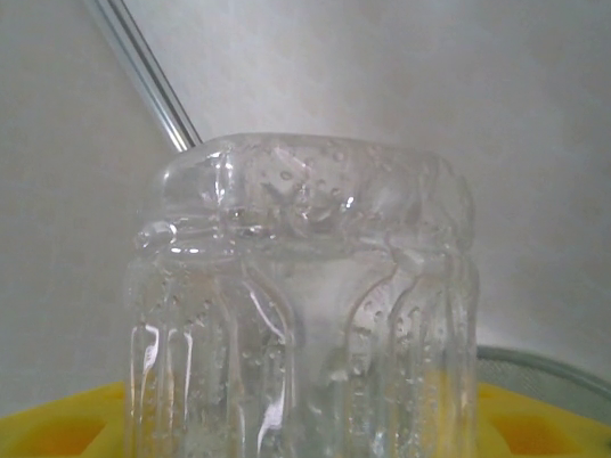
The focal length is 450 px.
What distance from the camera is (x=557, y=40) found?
1.012 ft

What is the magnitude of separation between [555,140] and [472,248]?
0.159 metres

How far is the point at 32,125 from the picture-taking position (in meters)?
0.597

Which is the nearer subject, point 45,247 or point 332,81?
point 332,81

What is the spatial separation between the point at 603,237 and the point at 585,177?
60 millimetres

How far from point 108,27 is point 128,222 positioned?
295 mm

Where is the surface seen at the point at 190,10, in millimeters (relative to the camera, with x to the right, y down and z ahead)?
(-140, -266, 535)

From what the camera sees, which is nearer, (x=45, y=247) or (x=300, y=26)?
(x=300, y=26)

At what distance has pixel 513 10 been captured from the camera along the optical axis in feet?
1.030

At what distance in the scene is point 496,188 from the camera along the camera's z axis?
417 millimetres

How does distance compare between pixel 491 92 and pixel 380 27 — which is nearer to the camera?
pixel 491 92

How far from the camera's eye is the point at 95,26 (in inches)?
25.50

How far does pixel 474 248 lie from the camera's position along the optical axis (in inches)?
19.00

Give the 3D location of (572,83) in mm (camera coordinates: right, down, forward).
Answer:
(190, -103, 320)

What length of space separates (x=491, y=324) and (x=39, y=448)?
1.803 ft

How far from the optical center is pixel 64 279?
638 mm

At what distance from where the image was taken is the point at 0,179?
1.885 ft

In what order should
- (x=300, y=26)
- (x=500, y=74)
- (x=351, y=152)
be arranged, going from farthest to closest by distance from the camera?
(x=351, y=152) → (x=300, y=26) → (x=500, y=74)

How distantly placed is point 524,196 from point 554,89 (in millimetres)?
104

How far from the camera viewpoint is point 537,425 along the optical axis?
7.1 centimetres

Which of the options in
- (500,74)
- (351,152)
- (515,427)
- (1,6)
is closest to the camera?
(515,427)

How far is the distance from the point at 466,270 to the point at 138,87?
21.80 inches

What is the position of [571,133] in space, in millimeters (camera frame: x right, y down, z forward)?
(202, -72, 343)
